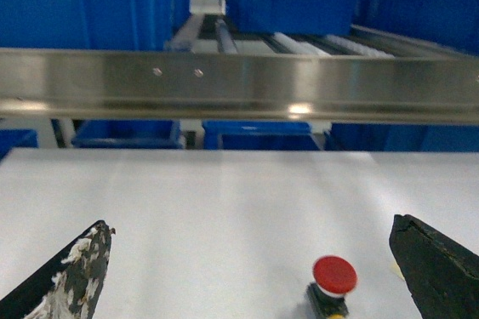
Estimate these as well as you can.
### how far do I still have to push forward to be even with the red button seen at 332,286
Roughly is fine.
5 inches

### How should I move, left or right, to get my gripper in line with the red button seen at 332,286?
right

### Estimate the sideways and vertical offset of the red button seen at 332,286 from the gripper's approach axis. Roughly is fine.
3 inches right; 7 inches down

